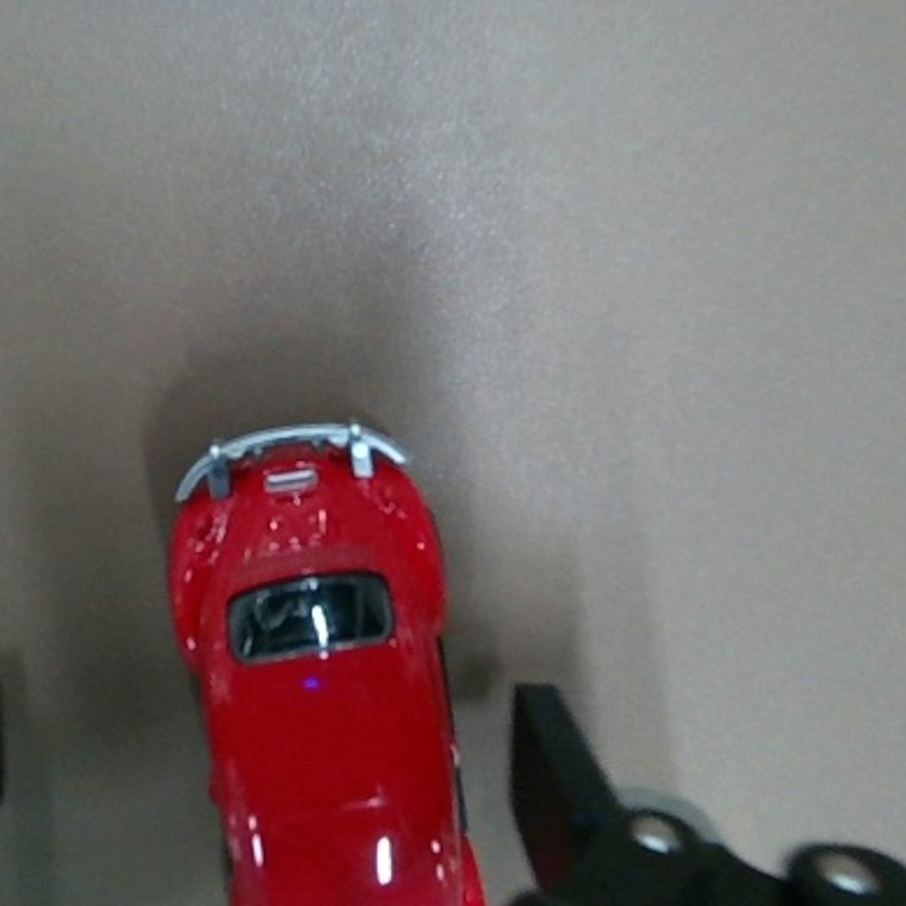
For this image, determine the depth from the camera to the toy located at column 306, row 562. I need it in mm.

I'd estimate 132 mm.

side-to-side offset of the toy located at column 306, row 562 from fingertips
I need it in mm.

Just about 8 mm to the right.

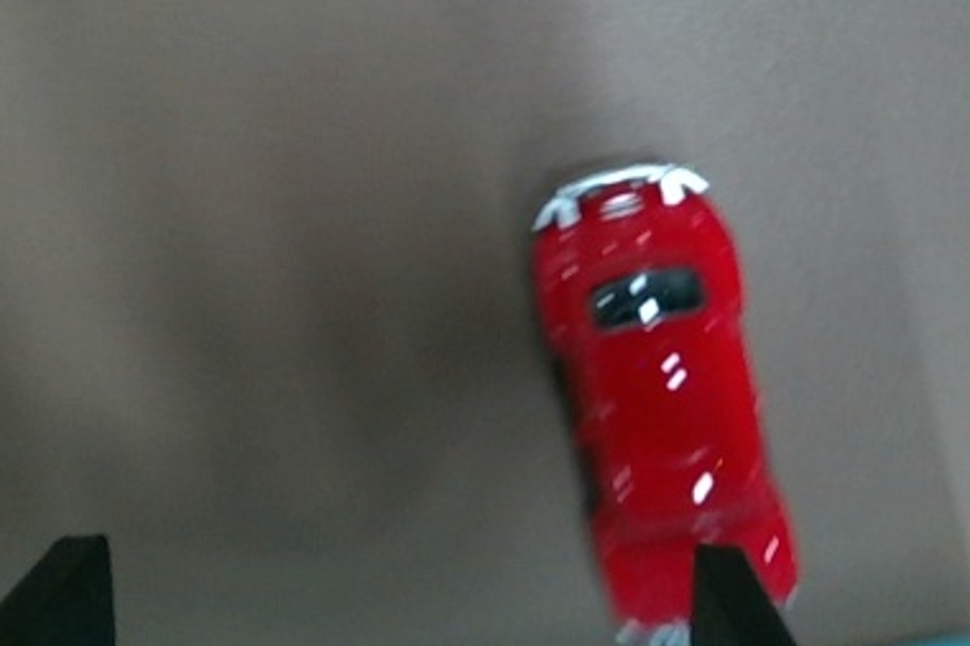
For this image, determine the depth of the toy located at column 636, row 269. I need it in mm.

I'd estimate 208 mm.

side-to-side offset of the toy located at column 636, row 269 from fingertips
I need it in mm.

Just about 45 mm to the right.

